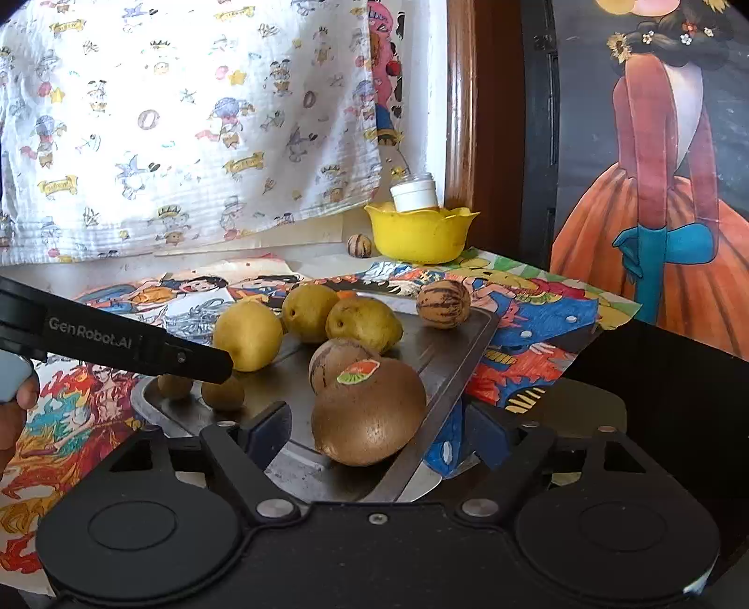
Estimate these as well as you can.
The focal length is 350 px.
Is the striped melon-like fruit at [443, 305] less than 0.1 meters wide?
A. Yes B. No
A. Yes
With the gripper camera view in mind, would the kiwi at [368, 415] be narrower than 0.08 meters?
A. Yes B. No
A. Yes
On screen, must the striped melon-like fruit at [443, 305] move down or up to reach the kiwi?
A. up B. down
B. down
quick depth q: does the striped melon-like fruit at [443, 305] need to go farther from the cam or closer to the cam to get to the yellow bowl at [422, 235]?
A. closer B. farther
B. farther
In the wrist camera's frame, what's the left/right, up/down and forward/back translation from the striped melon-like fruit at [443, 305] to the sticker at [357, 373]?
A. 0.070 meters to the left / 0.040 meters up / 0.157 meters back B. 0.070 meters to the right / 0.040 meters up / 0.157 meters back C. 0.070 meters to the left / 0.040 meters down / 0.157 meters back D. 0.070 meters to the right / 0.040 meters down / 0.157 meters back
C. 0.070 meters to the left / 0.040 meters down / 0.157 meters back
